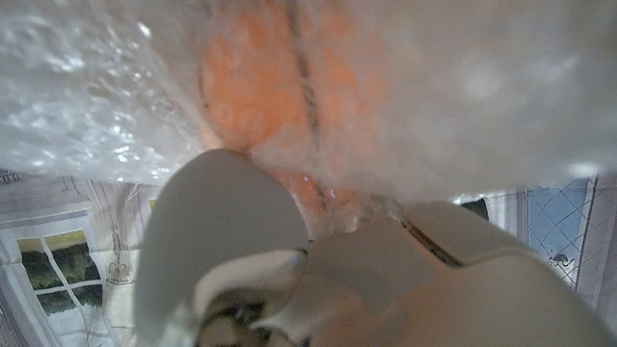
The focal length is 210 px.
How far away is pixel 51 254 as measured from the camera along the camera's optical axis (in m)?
0.506

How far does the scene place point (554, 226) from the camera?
1.554 ft

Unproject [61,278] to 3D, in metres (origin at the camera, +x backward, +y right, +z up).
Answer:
(-0.523, -0.591, -0.221)

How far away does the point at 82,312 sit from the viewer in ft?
1.785

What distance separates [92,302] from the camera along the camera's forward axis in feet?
1.748

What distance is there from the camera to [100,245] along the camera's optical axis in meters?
0.507

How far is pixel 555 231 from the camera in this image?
18.68 inches

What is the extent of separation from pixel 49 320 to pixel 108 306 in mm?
205

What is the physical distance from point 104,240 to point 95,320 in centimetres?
19.1

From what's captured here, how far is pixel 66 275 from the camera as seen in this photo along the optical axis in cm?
52.2

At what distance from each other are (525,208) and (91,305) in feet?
3.436

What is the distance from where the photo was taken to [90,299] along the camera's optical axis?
0.536 meters

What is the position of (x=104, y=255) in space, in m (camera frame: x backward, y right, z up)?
(-0.509, -0.473, -0.167)

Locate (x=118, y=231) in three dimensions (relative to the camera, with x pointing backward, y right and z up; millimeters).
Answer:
(-495, -429, -111)

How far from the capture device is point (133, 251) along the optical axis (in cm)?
47.5

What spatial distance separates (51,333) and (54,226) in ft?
0.954
